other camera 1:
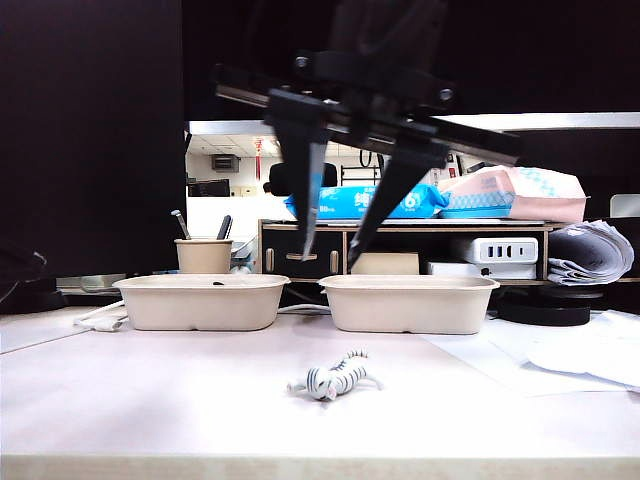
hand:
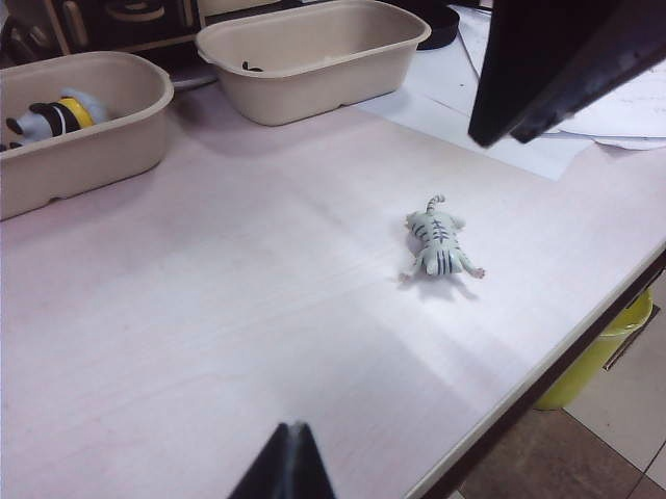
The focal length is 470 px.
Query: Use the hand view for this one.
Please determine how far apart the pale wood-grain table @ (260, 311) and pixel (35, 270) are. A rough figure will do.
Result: 12 centimetres
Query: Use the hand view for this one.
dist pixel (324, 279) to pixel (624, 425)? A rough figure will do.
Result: 99 centimetres
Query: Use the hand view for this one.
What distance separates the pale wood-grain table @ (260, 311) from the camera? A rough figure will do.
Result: 24 centimetres
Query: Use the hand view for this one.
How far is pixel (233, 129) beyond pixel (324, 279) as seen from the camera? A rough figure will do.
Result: 11 centimetres
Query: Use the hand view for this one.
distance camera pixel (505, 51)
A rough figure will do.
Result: 16 centimetres
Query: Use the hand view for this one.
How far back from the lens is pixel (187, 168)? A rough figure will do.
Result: 32 centimetres
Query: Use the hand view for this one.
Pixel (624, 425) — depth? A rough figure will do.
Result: 97 centimetres
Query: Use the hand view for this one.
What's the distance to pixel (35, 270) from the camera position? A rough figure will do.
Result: 25 centimetres
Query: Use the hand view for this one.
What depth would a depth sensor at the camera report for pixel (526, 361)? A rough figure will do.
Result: 22 centimetres
